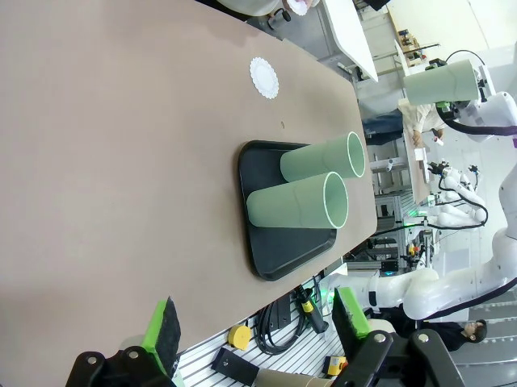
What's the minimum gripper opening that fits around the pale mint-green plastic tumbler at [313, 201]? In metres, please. About 0.07 metres
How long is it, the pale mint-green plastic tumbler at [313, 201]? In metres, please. About 0.17 metres
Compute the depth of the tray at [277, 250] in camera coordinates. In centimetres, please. About 57 centimetres
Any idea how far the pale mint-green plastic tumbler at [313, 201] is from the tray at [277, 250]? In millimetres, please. About 189 millimetres
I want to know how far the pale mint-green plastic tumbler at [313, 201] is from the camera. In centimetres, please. About 41 centimetres
